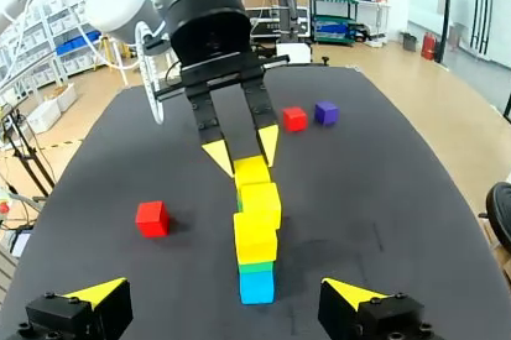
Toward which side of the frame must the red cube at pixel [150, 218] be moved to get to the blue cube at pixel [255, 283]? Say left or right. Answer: right
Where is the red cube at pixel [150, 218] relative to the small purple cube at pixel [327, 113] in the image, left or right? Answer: left
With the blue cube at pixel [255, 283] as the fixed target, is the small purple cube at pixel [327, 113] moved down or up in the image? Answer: down
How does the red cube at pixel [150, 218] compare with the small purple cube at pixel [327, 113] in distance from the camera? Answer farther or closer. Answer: closer
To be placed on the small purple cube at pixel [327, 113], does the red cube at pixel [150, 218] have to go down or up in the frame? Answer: up
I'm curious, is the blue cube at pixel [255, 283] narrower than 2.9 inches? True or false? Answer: true
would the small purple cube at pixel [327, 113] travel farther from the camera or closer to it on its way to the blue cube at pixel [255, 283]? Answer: closer
